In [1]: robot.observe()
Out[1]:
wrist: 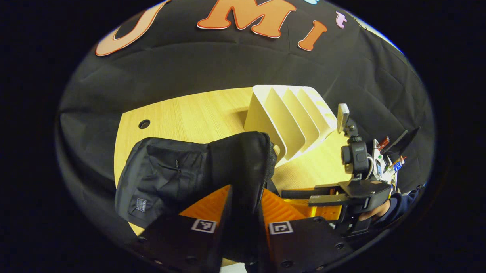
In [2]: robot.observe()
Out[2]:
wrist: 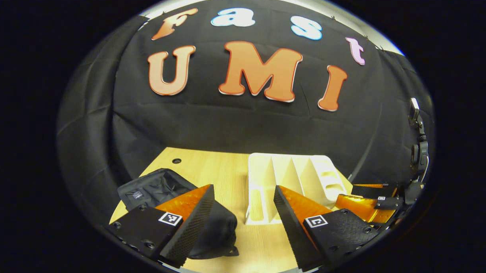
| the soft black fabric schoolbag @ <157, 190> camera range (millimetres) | 359 |
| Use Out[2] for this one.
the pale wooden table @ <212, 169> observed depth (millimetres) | 623 |
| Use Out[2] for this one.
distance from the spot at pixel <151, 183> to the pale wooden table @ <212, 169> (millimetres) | 326 |
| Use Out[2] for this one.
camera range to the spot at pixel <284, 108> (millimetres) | 630 |
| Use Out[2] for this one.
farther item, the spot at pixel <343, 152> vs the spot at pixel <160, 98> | spot at pixel <343, 152> |
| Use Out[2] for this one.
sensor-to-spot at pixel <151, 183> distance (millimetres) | 379 |
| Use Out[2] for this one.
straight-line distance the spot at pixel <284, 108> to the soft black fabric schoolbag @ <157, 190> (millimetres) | 725 |
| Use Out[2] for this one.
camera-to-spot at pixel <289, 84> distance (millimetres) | 563 |
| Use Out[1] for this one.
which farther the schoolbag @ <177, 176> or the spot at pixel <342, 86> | spot at pixel <342, 86> |
